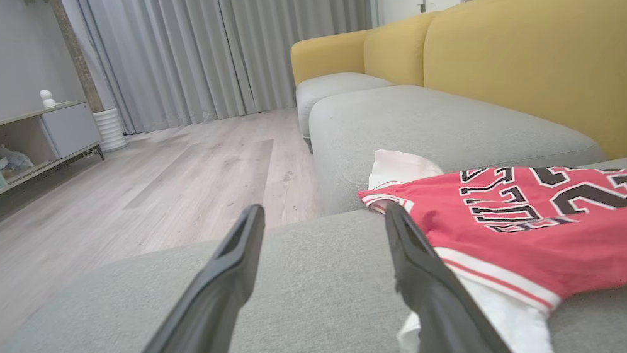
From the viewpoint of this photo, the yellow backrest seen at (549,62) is 76 cm away.
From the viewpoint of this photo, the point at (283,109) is 345 cm away.
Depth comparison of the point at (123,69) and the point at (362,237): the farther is the point at (123,69).
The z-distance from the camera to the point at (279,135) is 245 cm.
